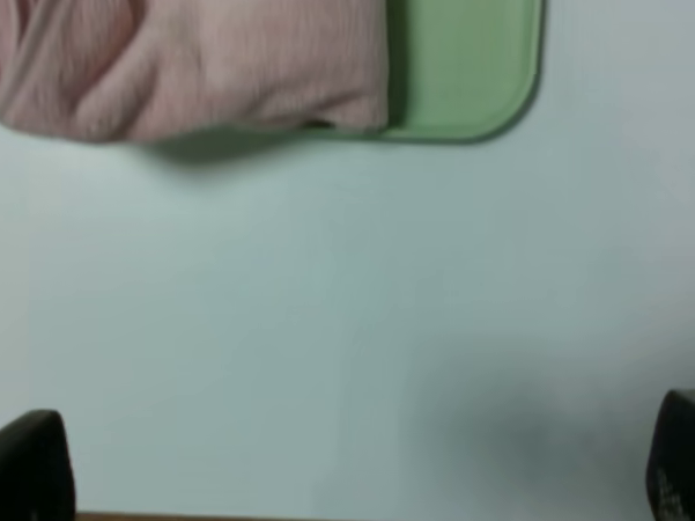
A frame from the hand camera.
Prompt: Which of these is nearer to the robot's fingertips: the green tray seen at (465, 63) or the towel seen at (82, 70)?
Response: towel

